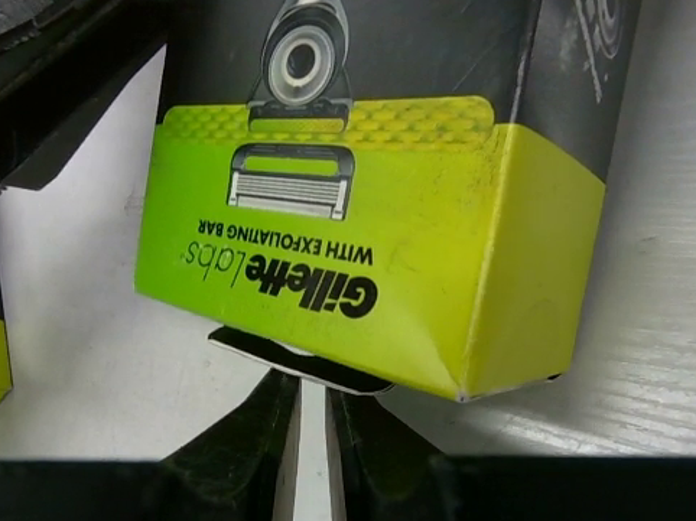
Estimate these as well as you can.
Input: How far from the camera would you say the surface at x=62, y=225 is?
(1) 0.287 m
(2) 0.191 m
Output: (1) 0.287 m
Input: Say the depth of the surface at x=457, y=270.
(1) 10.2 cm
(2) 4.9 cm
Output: (1) 10.2 cm
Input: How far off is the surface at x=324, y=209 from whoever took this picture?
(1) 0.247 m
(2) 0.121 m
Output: (2) 0.121 m
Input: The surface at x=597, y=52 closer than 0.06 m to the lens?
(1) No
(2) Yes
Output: (1) No
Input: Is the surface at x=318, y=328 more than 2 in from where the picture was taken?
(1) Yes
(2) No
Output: (1) Yes
